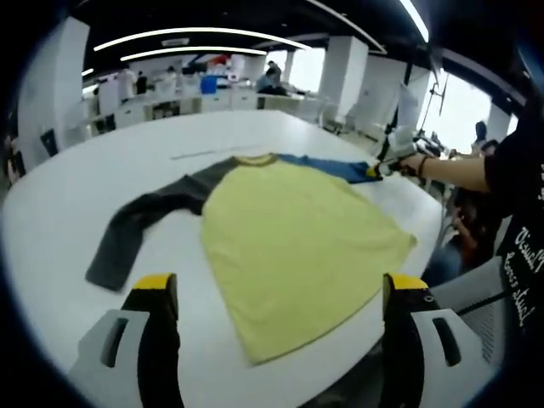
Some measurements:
The distance from the camera to the dark grey sleeve seen at column 140, row 221 is 24.1 centimeters.
From the viewpoint of this photo, the point at column 358, row 300 is 20.2 centimeters away.
How much farther the point at column 331, row 51 is than the point at column 303, row 306 from the camera: 304.4 centimeters.
Between the blue sleeve seen at column 331, row 168 and the point at column 337, row 350, the object deeper in the scene is the blue sleeve seen at column 331, row 168.
Of the two, the point at column 194, row 321 and the point at column 184, row 229, the farther is the point at column 184, row 229.
The distance from the camera to the point at column 341, row 57 is 311.5 centimeters.
The real-world distance between the blue sleeve seen at column 331, row 168 and the dark grey sleeve seen at column 140, row 221 is approximately 48.9 centimeters.
